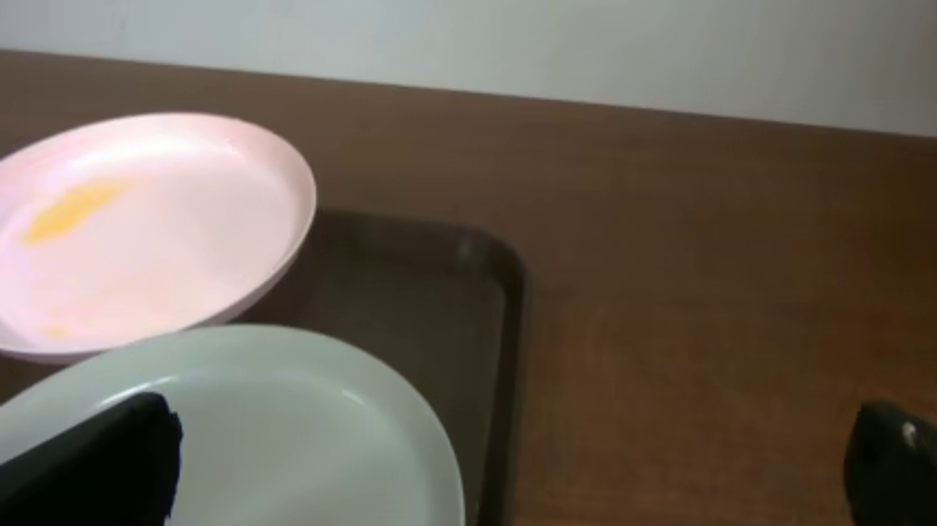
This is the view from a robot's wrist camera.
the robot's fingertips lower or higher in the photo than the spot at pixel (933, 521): Higher.
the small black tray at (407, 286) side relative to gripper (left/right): Left.
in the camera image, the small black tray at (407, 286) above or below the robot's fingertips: Above.
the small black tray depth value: 38.1 cm.
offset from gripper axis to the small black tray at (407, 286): Left 5.6 cm, then down 14.2 cm.
